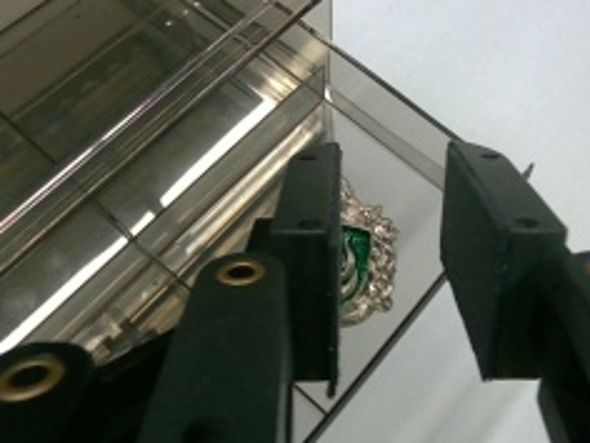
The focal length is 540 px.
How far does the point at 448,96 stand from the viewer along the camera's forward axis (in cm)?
25.9

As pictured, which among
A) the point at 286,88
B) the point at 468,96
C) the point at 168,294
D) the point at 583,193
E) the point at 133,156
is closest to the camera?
the point at 133,156

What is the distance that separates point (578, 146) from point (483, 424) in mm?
135

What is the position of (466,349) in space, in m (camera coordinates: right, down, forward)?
(0.068, 0.051, 0.210)

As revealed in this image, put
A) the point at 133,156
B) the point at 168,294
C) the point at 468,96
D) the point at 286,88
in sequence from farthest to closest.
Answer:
the point at 468,96 → the point at 168,294 → the point at 286,88 → the point at 133,156

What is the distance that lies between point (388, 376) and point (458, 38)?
17.5 cm

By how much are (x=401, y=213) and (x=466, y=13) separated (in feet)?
0.407

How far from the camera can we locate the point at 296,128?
0.194 meters

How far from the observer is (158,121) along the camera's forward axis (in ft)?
0.458

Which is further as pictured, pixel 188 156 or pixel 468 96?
pixel 468 96

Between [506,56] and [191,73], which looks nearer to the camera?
[191,73]

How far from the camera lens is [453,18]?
278mm

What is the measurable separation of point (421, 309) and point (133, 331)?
10.7 centimetres

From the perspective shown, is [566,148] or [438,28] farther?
[438,28]

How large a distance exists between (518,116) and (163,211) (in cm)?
17.6

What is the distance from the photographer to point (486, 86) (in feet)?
0.851

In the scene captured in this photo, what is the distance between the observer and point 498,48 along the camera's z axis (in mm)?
268

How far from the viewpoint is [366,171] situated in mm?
246

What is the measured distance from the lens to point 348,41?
0.278 metres

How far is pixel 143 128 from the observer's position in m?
0.138

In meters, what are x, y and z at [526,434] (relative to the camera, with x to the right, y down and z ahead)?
(0.087, 0.080, 0.195)

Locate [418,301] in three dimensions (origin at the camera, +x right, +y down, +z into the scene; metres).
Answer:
(0.050, 0.032, 0.215)
